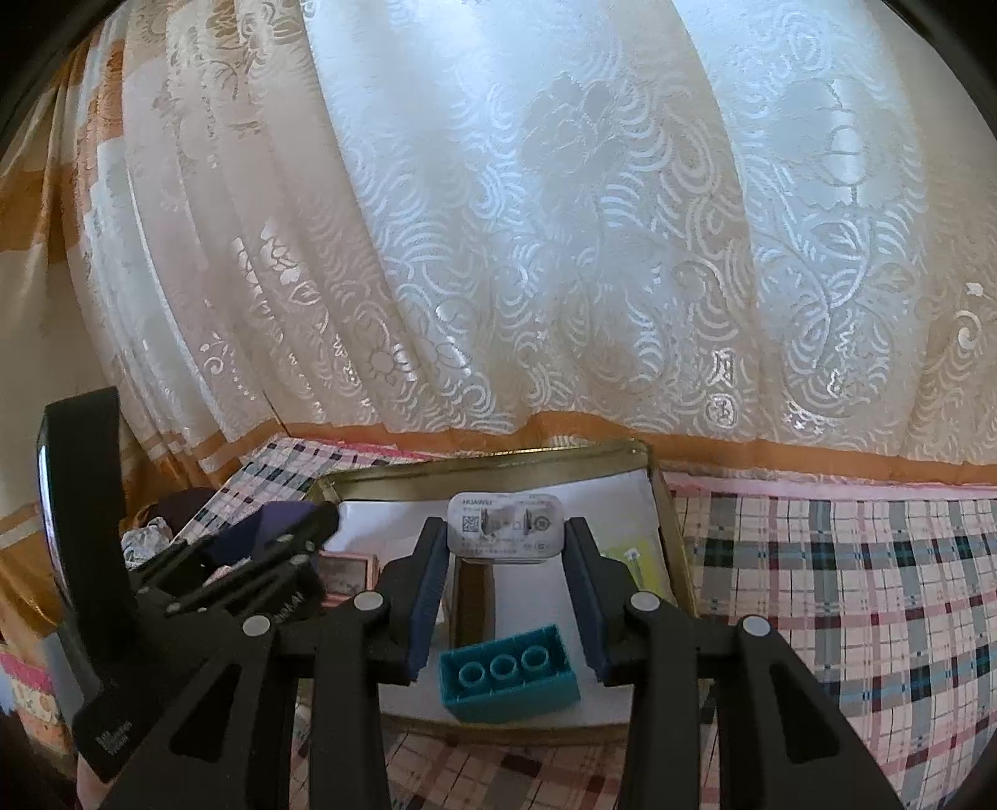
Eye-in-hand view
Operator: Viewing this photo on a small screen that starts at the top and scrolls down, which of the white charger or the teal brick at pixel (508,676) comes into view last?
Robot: The teal brick
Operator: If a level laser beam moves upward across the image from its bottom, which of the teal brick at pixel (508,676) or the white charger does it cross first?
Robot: The teal brick
